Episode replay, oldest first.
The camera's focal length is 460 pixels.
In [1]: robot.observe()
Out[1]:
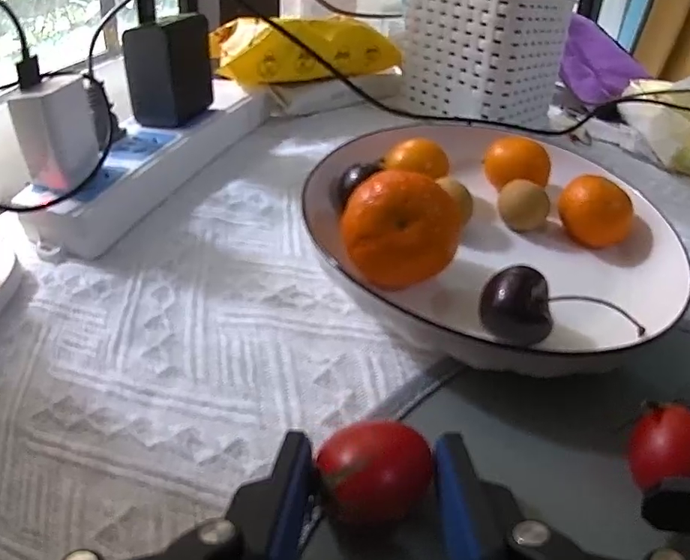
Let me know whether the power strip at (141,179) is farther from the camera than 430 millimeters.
no

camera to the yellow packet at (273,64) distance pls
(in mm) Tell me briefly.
It's about 296 millimeters away.

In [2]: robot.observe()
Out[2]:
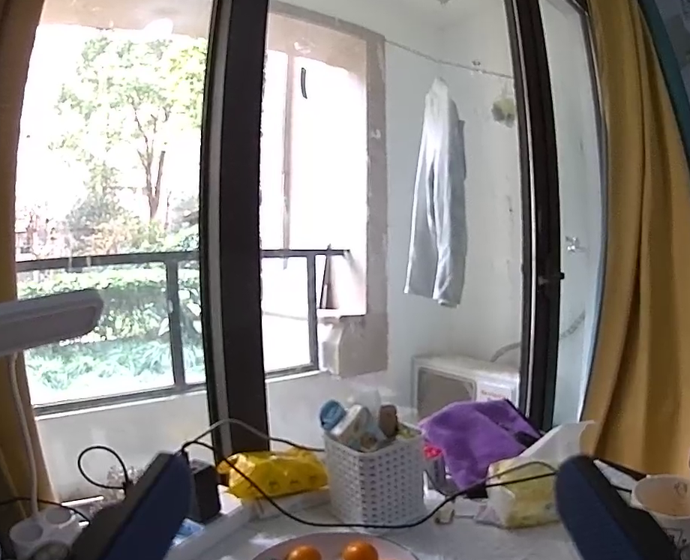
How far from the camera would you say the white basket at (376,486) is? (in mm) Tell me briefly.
About 482 millimeters from the camera.

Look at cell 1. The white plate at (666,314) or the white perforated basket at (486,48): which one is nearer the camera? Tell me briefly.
The white plate is the nearer one.

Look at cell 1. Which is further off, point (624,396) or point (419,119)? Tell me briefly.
Point (419,119) is further.

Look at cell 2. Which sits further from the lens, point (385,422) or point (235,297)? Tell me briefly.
Point (235,297) is further.

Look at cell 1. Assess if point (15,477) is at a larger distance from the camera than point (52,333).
no

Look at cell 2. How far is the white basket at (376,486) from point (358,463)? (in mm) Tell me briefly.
Around 35 millimeters, point to point.

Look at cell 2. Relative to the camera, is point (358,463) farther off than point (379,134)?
no

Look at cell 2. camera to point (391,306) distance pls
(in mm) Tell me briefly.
About 940 millimeters from the camera.

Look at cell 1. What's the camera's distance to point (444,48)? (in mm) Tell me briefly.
Approximately 283 millimeters.

